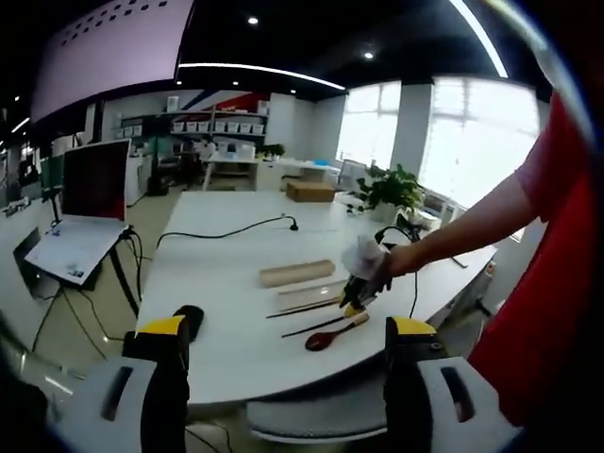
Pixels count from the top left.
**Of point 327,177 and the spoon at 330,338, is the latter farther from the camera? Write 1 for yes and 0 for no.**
0

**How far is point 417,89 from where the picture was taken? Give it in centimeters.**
Around 221.3 cm.

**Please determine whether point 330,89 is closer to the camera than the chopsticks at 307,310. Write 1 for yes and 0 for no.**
0

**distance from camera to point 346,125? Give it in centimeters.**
Roughly 417.8 cm from the viewpoint.

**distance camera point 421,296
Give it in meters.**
0.529 m from the camera.

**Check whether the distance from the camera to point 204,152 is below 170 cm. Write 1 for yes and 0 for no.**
0

